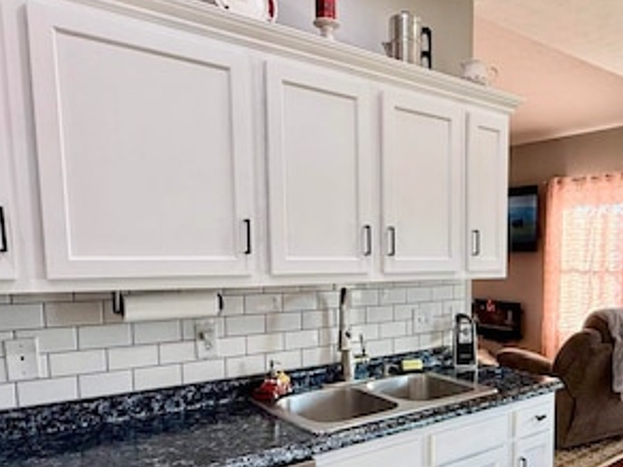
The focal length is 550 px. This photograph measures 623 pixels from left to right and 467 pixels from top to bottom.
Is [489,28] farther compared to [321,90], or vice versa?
[489,28]

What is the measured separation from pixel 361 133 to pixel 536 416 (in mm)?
1363

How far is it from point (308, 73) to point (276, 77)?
0.39ft

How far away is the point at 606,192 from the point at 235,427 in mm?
4783

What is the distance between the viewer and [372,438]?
1.72 metres

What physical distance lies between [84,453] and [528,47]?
10.8 feet

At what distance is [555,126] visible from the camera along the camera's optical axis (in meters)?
5.61

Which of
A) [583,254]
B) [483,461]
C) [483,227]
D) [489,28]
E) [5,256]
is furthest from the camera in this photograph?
[583,254]

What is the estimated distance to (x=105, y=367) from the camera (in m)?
2.00

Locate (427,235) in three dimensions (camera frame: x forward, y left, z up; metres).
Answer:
(2.30, -0.50, -0.01)

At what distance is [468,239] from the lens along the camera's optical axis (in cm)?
241

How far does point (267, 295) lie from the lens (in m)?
2.29

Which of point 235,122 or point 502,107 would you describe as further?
point 502,107

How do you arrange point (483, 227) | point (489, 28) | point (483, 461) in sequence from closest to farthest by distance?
point (483, 461)
point (483, 227)
point (489, 28)

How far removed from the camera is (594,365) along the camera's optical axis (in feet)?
10.9

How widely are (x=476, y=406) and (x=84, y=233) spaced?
1.38 metres

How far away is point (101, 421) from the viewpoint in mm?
1960

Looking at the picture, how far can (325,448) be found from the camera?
1646 mm

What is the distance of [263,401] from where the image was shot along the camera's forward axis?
2116mm

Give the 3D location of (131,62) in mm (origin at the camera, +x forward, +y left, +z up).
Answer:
(1820, 462, 456)

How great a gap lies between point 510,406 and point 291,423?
89 centimetres

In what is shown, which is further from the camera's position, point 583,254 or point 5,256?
point 583,254

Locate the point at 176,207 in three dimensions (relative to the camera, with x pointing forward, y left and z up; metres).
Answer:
(1.85, 0.37, 0.06)
